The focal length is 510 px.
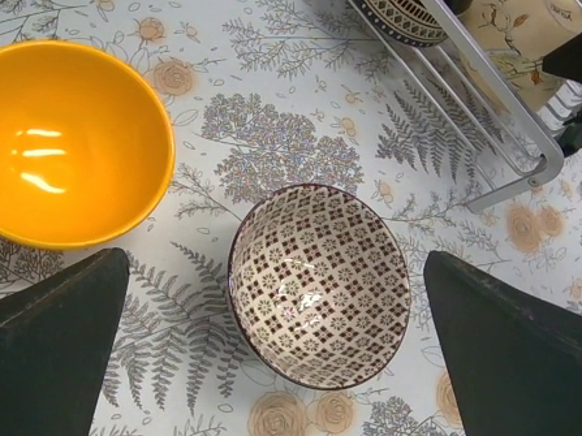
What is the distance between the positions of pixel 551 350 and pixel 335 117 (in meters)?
0.336

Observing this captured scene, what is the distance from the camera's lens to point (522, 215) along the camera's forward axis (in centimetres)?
47.0

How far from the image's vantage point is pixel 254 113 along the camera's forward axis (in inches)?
14.58

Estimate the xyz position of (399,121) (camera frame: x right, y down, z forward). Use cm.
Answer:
(9.2, -8.2, 43.3)

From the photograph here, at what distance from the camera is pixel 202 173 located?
33.9 cm

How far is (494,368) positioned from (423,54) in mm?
419

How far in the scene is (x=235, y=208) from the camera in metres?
0.343

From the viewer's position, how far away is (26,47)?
0.251m

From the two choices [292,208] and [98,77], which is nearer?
[98,77]

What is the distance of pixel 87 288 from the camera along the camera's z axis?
0.394 feet

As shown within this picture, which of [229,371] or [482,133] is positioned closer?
[229,371]

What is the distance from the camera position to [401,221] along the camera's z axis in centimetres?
40.3

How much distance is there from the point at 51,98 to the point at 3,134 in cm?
3.2

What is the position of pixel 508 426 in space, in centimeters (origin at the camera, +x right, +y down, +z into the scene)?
(4.1, 4.0, 9.9)

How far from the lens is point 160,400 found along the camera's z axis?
29.0cm

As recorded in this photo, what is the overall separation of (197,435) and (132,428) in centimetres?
3.7

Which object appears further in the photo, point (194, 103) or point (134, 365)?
point (194, 103)

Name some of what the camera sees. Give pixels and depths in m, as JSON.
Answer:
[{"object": "white lattice-patterned bowl", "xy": [320, 284], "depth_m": 0.342}, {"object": "orange-yellow bowl", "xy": [54, 142], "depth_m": 0.285}]
